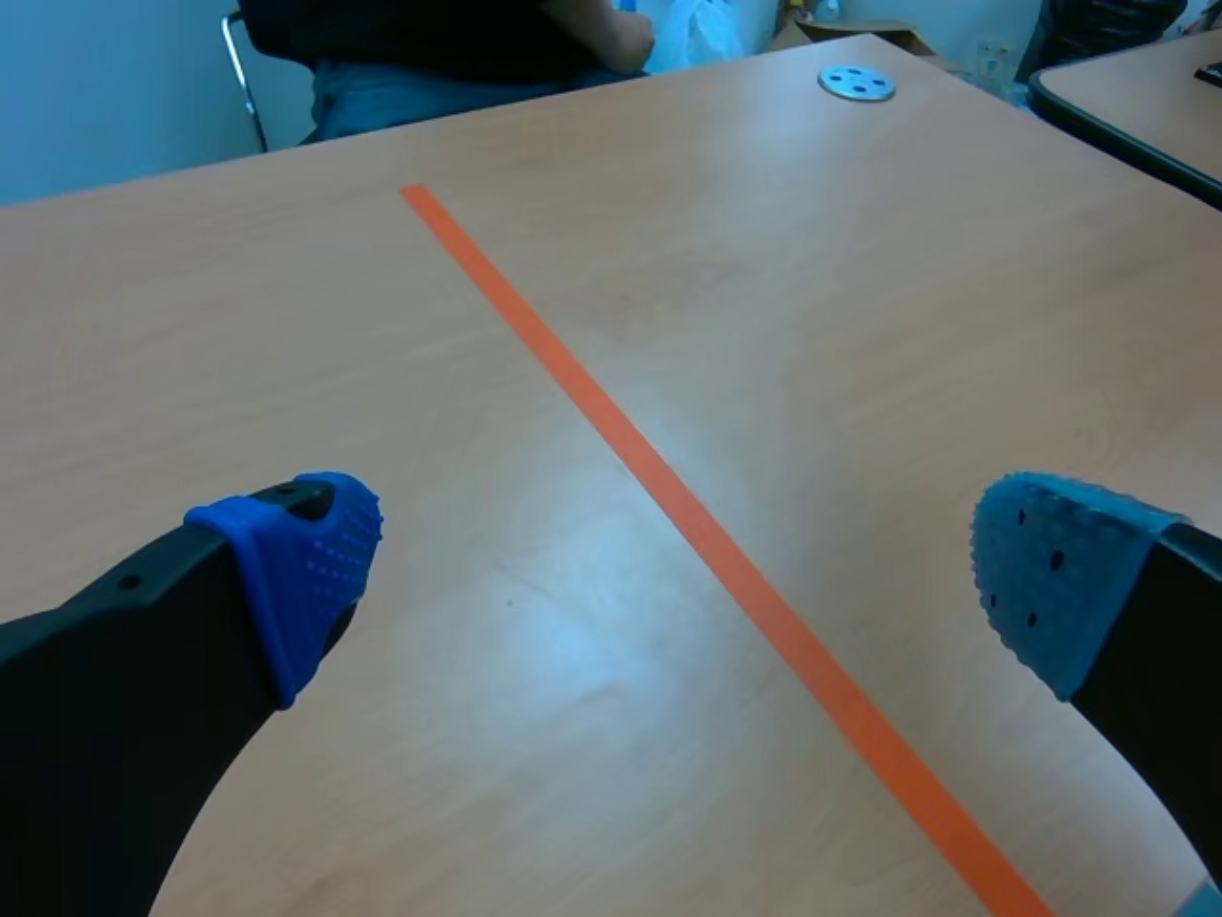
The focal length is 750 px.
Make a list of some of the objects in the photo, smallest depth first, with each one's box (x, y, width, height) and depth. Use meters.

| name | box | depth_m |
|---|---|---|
| orange tape strip | [401, 185, 651, 732] | 0.286 |
| round metal disc | [819, 65, 76, 36] | 0.690 |

